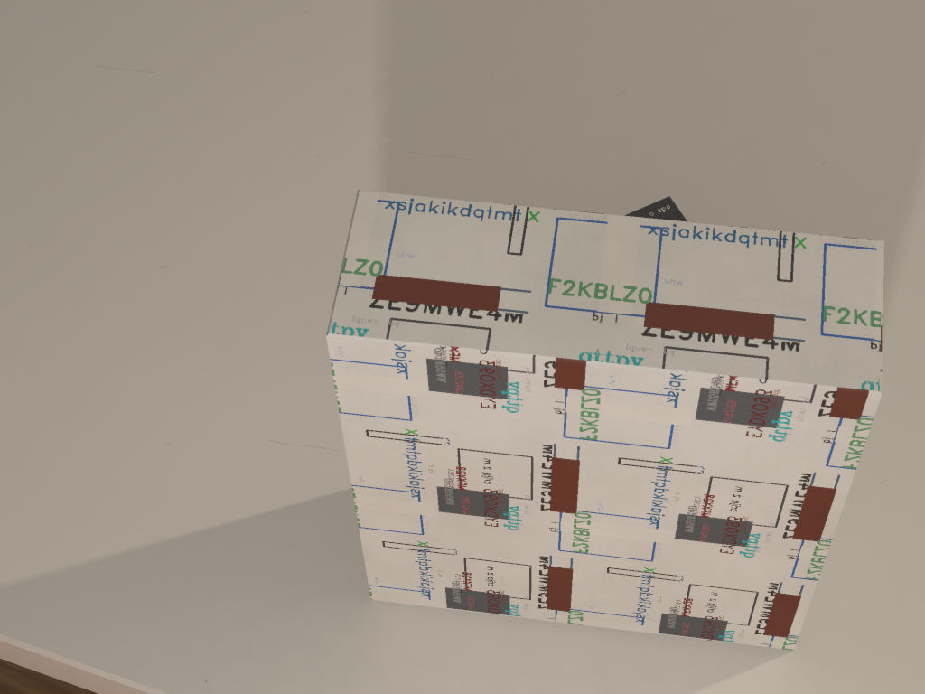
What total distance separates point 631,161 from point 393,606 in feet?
0.864

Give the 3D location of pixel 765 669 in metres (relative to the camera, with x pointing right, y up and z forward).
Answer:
(0.125, -0.133, 0.724)

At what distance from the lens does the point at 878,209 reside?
84.8 centimetres

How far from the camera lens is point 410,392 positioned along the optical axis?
592 mm

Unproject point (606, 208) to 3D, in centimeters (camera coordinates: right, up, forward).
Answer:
(7.0, 6.8, 85.3)

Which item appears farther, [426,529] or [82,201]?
[82,201]

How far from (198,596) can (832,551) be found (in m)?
0.273

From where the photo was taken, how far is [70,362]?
0.813 m

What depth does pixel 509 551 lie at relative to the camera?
0.686 m

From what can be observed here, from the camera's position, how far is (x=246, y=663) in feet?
2.400

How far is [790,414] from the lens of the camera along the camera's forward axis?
569mm

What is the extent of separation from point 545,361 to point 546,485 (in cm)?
8.5

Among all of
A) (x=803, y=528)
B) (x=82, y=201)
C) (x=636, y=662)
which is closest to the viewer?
(x=803, y=528)

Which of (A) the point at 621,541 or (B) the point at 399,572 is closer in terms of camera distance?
(A) the point at 621,541

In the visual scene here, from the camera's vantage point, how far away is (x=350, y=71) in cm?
90.4

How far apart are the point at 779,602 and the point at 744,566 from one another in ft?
0.109

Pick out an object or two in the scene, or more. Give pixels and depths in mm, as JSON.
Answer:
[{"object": "box", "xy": [602, 412], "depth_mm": 585}]

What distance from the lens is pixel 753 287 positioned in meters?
0.574
